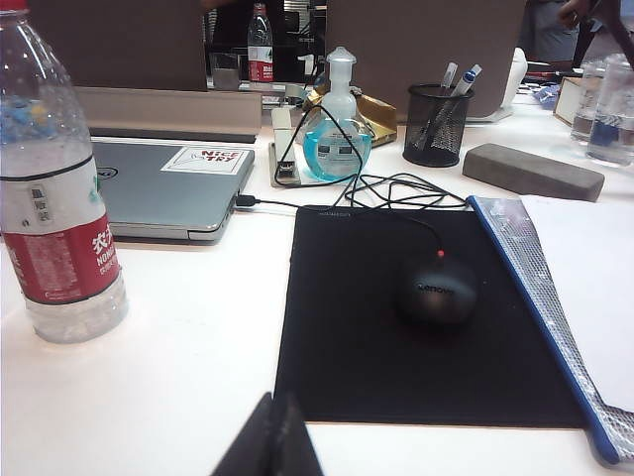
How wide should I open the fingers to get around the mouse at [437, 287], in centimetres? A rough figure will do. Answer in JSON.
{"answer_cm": 6}
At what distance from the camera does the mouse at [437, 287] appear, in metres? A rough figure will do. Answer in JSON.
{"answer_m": 0.33}
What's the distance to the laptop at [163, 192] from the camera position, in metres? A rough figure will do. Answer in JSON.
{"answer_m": 0.49}
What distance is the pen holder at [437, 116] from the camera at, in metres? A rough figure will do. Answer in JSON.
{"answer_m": 0.62}
